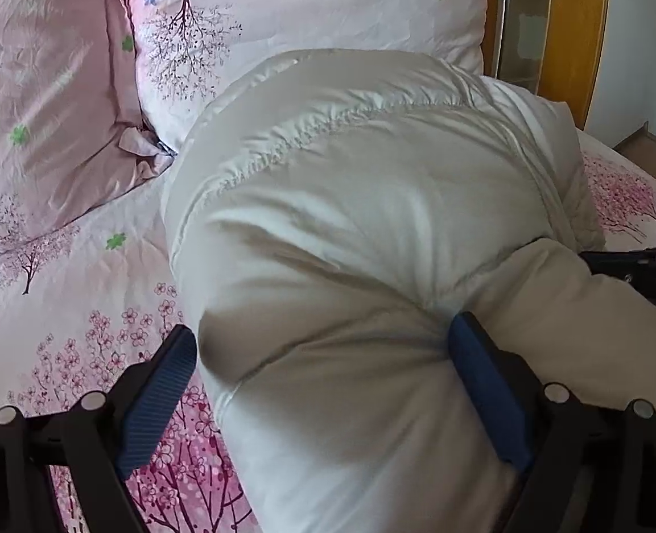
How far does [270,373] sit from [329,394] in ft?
0.067

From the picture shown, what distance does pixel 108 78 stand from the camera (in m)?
0.305

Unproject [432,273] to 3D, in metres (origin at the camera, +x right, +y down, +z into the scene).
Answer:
(0.038, 0.003, 0.123)

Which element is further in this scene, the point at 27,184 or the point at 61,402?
the point at 27,184

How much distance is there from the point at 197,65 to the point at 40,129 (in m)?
0.192

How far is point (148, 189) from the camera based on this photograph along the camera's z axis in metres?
0.354

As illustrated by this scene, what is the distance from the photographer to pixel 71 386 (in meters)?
0.188

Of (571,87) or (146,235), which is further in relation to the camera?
(571,87)

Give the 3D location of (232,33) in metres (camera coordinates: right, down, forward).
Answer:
(-0.103, -0.246, 0.301)

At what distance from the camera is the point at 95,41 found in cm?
26.8

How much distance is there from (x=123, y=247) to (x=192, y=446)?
20.5cm

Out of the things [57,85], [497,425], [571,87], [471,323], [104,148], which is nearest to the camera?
[497,425]

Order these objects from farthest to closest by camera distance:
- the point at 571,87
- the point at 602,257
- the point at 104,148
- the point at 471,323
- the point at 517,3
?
the point at 571,87 → the point at 517,3 → the point at 104,148 → the point at 602,257 → the point at 471,323

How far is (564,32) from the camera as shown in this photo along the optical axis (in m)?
0.961

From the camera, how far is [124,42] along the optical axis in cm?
30.0

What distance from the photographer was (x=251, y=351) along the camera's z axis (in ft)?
0.363

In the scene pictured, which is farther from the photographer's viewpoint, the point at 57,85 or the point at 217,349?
the point at 57,85

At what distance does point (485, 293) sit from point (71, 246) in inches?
14.50

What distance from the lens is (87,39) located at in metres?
0.260

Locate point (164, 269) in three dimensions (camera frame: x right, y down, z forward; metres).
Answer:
(-0.136, 0.004, 0.268)

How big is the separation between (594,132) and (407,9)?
1509 millimetres

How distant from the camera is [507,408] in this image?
0.073 meters

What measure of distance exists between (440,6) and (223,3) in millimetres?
273
